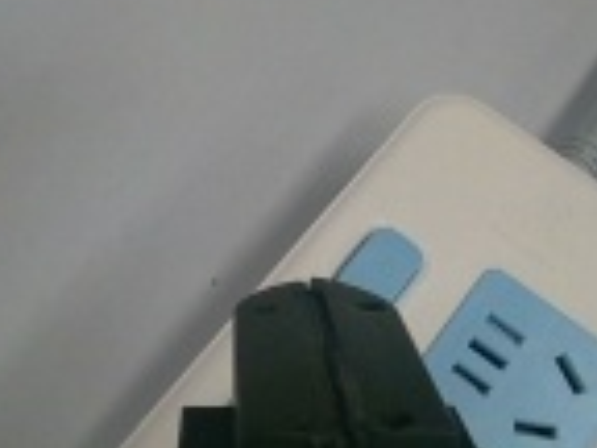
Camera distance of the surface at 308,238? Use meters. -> roughly 0.174m
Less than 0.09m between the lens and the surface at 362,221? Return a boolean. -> false
